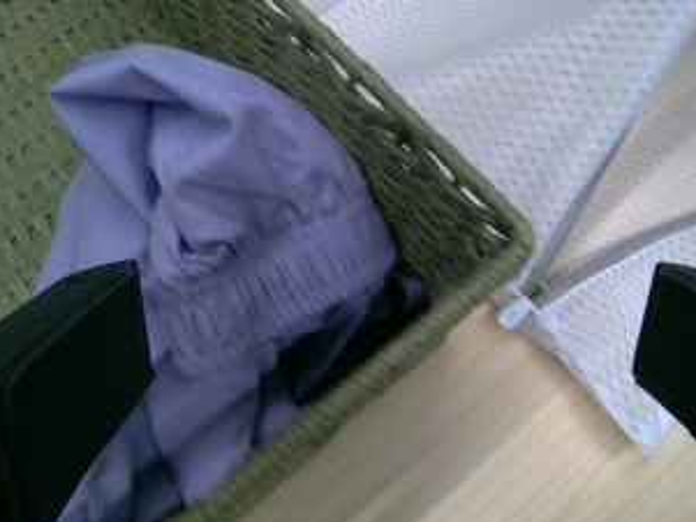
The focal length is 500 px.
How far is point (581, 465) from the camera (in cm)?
24.4
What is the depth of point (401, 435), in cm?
24.6
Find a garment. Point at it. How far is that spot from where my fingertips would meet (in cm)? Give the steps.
Where the fingertips would meet: at (401, 306), depth ≈ 11.2 cm
Garment: at (213, 209), depth ≈ 17.6 cm
Ahead = object depth − fingertip depth = 17.6 − 11.2 = 6.4 cm
Right of the fingertips ≈ -6.0 cm
Down from the fingertips ≈ -3.0 cm
Total distance = √(ahead² + right² + down²) = √(6.4² + (-6.0)² + (-3.0)²) = 9.3 cm
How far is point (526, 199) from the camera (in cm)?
26.0
